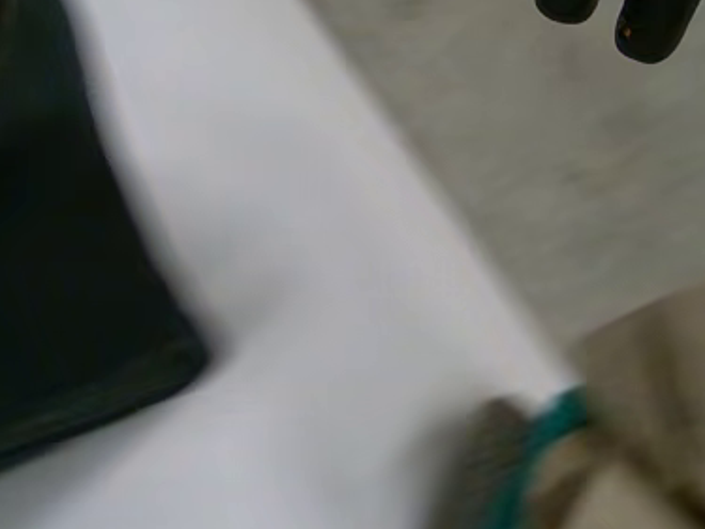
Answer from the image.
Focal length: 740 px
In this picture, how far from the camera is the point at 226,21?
48.7 centimeters.
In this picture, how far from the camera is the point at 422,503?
36.2 centimeters.
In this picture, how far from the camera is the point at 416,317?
49.9 centimeters.
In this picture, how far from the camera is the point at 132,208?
29.8 centimeters.
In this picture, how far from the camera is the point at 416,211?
63.1 centimeters.
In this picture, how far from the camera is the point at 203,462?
26.4 centimeters.
